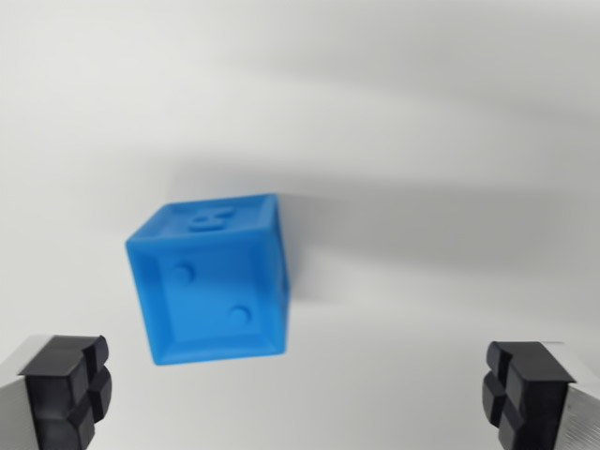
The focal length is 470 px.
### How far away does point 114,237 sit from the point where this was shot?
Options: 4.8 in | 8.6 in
8.6 in

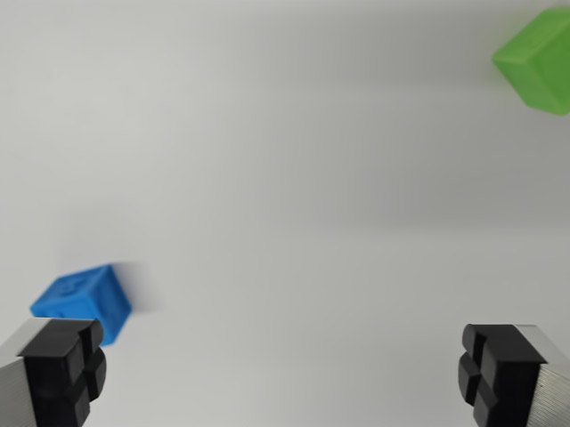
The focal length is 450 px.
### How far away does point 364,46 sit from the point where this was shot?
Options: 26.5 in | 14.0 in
14.0 in

